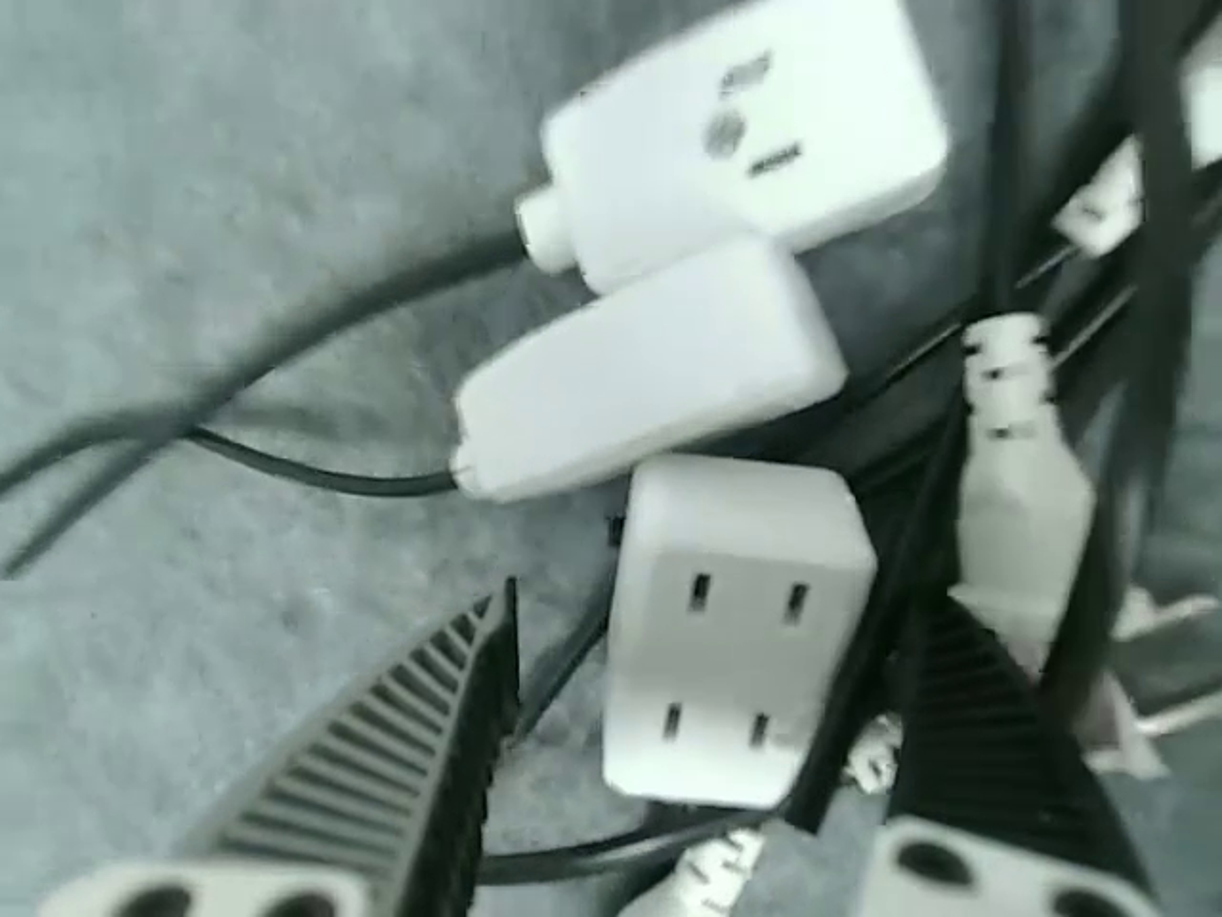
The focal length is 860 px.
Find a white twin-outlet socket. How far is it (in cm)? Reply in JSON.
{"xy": [736, 621], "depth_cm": 11.6}
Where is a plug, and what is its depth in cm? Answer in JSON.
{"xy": [1020, 497], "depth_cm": 11.5}
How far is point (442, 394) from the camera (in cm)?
16.2
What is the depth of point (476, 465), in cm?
13.3
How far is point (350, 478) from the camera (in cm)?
16.5
